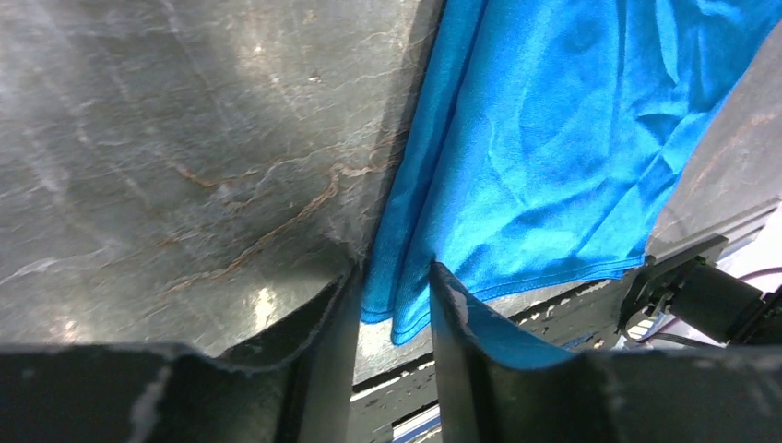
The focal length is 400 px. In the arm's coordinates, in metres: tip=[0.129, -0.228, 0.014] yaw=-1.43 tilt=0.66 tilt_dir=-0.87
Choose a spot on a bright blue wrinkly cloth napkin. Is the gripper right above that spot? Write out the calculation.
Bright blue wrinkly cloth napkin: pixel (576, 89)
Where the gripper would land: (384, 265)
Gap right in the picture ≈ 0.098 m
Gap up in the picture ≈ 0.054 m
Picture right, in the arm's axes = (cos(yaw), sin(yaw)) = (cos(-1.43), sin(-1.43)) = (0.140, -0.990)
Picture up, in the arm's axes = (-sin(yaw), cos(yaw)) = (0.990, 0.140)
Move = gap right × picture right + gap up × picture up = 0.098 × (0.140, -0.990) + 0.054 × (0.990, 0.140) = (0.067, -0.089) m
New position = tip + move = (0.129, -0.228) + (0.067, -0.089) = (0.196, -0.317) m
Distance to move = √(0.067² + (-0.089)²) = 0.111 m
Lined up (within 0.02 m)? 0.111 ≥ 0.02, so no
